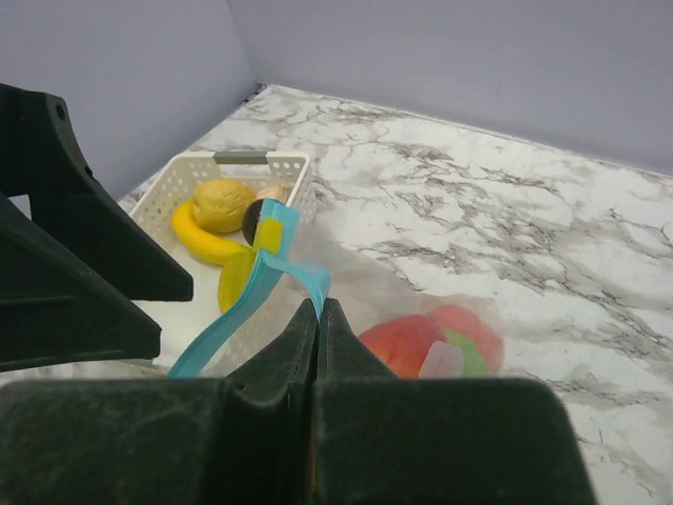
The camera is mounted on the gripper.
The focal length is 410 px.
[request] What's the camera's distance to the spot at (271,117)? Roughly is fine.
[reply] I'd say 750 mm.
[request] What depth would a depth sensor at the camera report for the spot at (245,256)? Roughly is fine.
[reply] Somewhere near 476 mm.
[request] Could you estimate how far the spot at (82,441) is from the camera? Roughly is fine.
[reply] Around 33 mm.
